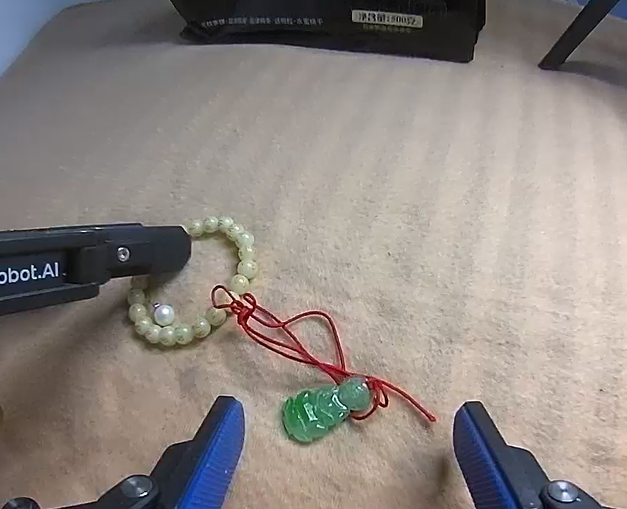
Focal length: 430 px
Q1. How far does the pendant at pixel [323, 411] lie from the point of view of this shot? Tell me briefly.
A1. Estimated at 5.2 inches.

Q2. When you look at this photo, can you tell me which of the two, the spot at pixel [27, 144] or the spot at pixel [485, 283], is positioned farther away from the camera that took it? Tell me briefly.
A2. The spot at pixel [27, 144] is the more distant one.

Q3. Measure how far the spot at pixel [485, 283] and the pendant at pixel [323, 411] are from each other. Tell me briefly.
A3. It's about 3.0 inches.

Q4. The spot at pixel [178, 310] or the spot at pixel [507, 122], farther from camera? Tell me briefly.
A4. The spot at pixel [507, 122] is further away.

Q5. Give the depth of the spot at pixel [219, 421] relative to the camera. Tell me briefly.
A5. 4.0 inches, roughly.

Q6. Tell me how far into the scene the spot at pixel [121, 424] sits, measured from the camera. Tell me briefly.
A6. Approximately 5.6 inches.

Q7. What distance is there between the spot at pixel [178, 310] and the spot at pixel [219, 421]? Tell me briefly.
A7. Close to 3.0 inches.

Q8. How far does the spot at pixel [491, 24] lie from the point of view of this shot? Tell me briefly.
A8. The depth is 10.8 inches.

